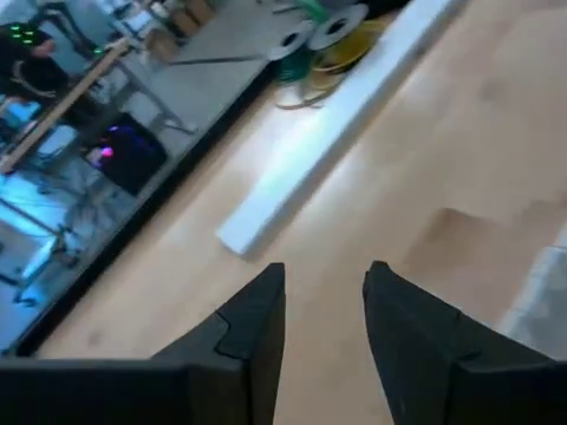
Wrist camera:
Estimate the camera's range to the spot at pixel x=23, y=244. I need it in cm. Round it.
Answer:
It's 310 cm away.
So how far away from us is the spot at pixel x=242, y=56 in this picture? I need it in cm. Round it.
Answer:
That's 342 cm.
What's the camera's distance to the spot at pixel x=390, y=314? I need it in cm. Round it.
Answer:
Around 8 cm.
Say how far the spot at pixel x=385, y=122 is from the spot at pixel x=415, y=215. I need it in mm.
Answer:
They're about 106 mm apart.
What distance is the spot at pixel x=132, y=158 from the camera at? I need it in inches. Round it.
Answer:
Around 116 in.
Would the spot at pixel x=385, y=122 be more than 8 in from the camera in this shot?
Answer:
yes
